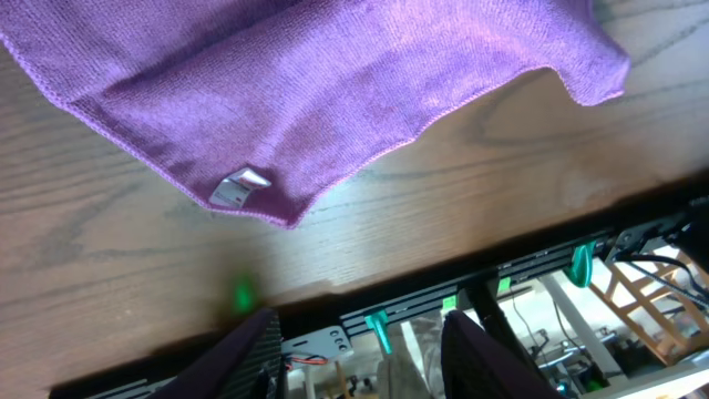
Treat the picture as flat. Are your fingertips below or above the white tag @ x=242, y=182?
Below.

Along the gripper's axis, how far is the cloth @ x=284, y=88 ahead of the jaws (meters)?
0.123 meters.

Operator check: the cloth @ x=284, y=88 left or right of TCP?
Left.

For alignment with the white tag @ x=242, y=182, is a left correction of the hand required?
Yes.

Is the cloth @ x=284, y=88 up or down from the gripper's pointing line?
Up.

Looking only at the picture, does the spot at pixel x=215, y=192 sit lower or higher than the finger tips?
Higher.

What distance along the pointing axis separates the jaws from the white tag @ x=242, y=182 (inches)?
5.5 inches.

